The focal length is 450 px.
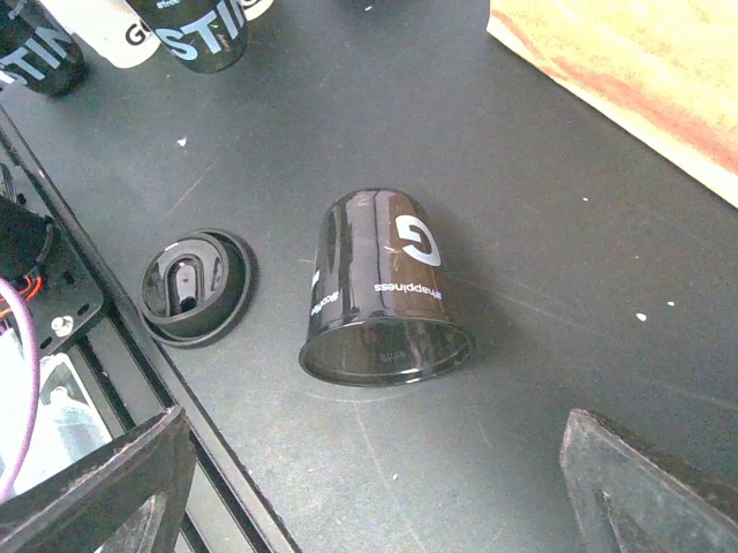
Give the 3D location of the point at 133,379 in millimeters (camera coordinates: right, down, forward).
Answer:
(-159, 70, 308)

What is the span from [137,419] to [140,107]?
0.28 meters

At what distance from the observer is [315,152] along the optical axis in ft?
1.14

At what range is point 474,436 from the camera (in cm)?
24.6

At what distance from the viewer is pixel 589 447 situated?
8.3 cm

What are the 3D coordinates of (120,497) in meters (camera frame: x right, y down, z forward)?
(-0.038, 0.034, 0.069)

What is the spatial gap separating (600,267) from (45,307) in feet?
1.27

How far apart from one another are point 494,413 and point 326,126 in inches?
9.56

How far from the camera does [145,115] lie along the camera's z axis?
1.345 feet

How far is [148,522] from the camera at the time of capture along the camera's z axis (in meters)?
0.08

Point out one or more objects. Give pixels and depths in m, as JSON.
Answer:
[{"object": "flat slotted lid", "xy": [197, 289], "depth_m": 0.302}, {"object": "shiny black tumbler", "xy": [386, 289], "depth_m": 0.205}, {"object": "brown paper bag", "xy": [623, 69], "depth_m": 0.258}]

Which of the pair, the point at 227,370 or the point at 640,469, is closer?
the point at 640,469

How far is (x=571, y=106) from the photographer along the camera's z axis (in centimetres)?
30.9

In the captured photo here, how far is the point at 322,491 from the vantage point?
0.832 feet

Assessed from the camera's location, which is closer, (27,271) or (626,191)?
(626,191)

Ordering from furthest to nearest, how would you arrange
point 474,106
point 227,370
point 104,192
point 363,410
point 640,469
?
point 104,192 > point 474,106 > point 227,370 > point 363,410 > point 640,469

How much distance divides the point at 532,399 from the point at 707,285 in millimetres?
116

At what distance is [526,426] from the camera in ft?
0.79
